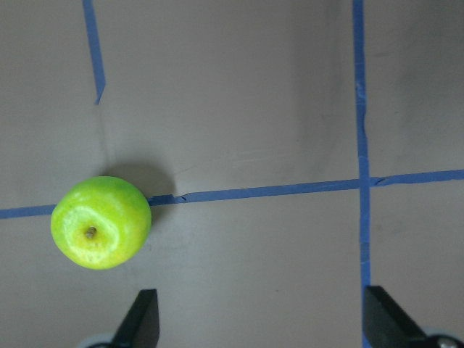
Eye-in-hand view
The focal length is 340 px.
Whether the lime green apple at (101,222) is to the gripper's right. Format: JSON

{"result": false}

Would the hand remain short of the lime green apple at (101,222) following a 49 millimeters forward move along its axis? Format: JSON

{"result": true}

